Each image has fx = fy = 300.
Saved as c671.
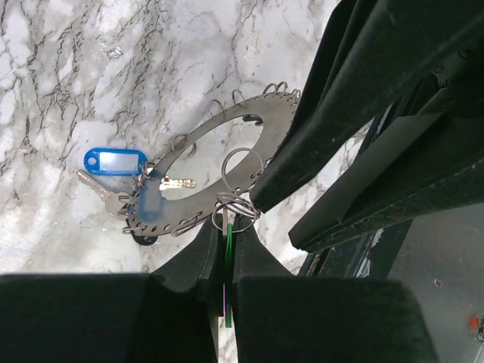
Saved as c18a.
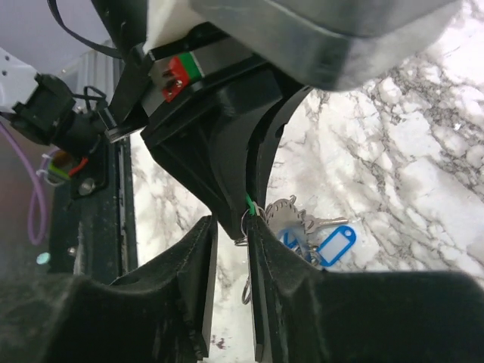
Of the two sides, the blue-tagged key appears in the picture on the right.
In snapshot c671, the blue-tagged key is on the left.
